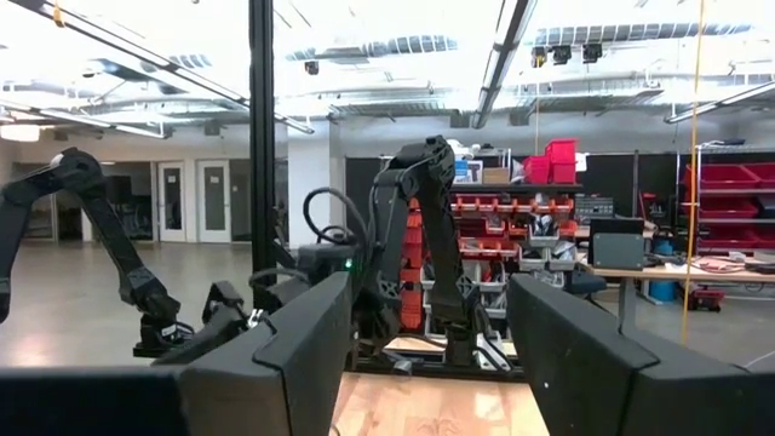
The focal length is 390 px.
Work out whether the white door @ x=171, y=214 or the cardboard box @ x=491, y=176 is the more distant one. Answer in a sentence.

In terms of distance to the camera, between the white door @ x=171, y=214 and the cardboard box @ x=491, y=176 the larger belongs to the white door.

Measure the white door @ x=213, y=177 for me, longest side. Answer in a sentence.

The estimated length of the white door @ x=213, y=177 is 1.057 meters.

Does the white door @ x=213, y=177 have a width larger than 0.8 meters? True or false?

false

